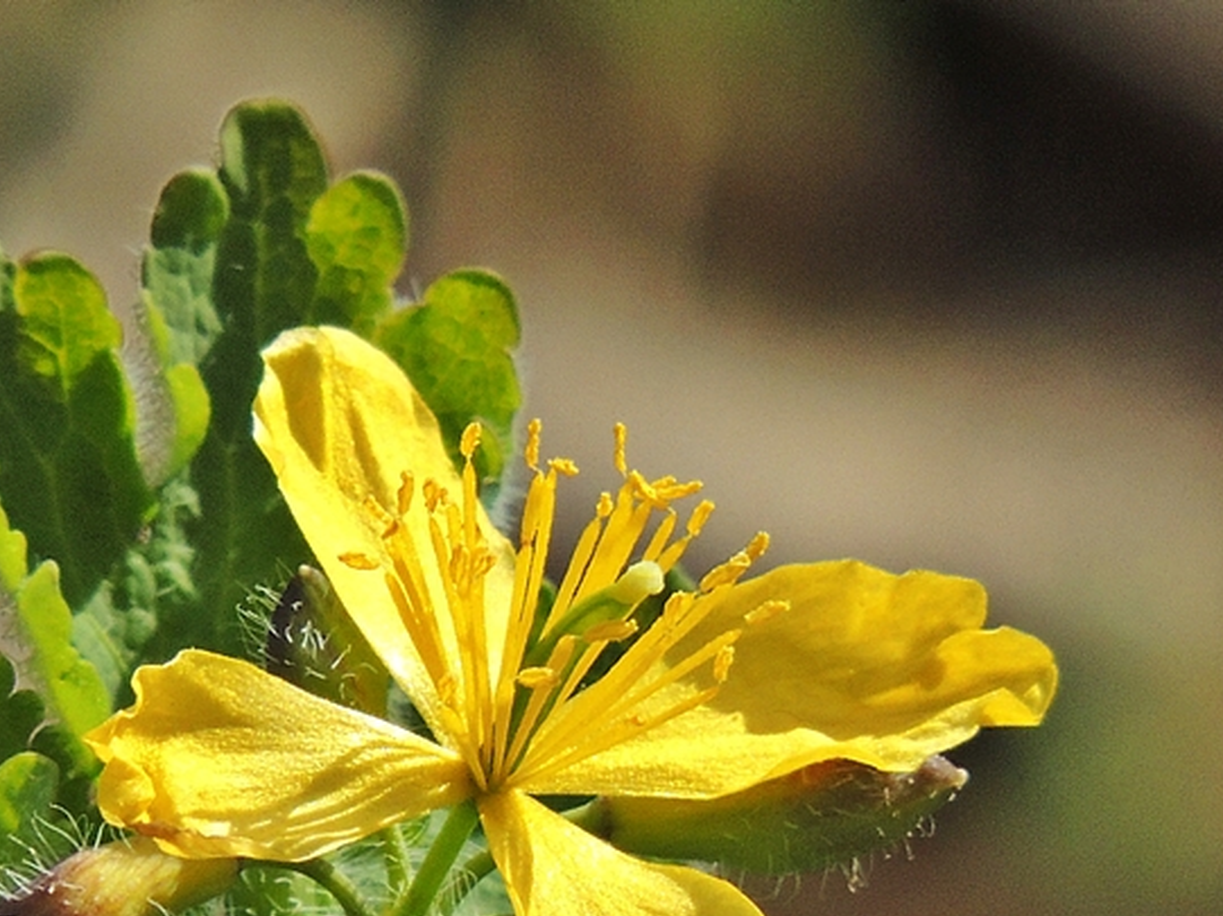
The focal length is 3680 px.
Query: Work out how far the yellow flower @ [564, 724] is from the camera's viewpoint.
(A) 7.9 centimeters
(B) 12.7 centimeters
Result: A
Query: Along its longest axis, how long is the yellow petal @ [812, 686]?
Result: 1.1 centimeters.
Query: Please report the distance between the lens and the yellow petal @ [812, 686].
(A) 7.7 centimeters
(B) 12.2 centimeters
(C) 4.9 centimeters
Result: A
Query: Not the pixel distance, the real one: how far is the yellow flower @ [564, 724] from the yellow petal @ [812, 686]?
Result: 0.5 centimeters.
